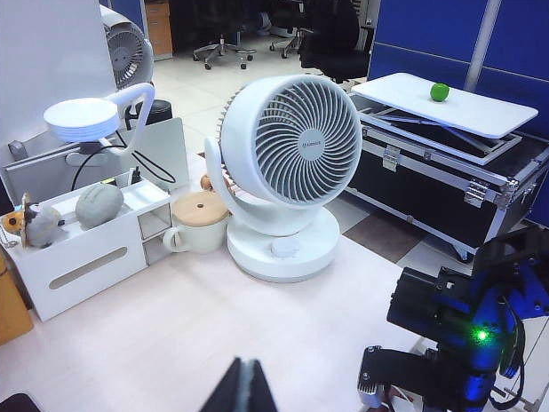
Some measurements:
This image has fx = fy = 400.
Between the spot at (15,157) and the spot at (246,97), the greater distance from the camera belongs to the spot at (15,157).
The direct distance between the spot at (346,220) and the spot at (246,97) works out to 1.58 metres.
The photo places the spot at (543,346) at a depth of 1.43 metres.
